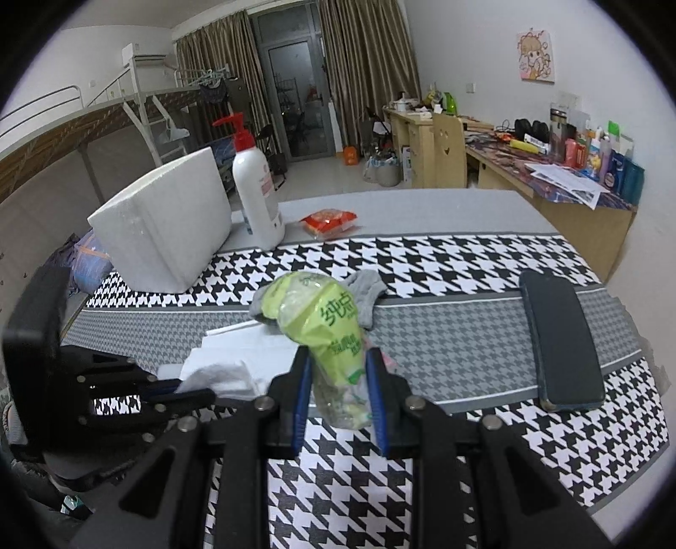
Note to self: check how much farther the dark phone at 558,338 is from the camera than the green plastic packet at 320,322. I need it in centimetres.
6.2 cm
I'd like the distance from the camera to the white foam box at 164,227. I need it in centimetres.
27.1 cm
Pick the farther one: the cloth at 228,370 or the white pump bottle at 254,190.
the white pump bottle
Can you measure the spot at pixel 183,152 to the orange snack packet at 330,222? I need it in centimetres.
207.0 cm
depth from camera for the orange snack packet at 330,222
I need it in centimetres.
34.9 cm
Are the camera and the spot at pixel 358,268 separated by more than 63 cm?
no
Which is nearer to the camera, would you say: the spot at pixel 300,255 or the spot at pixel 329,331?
the spot at pixel 329,331
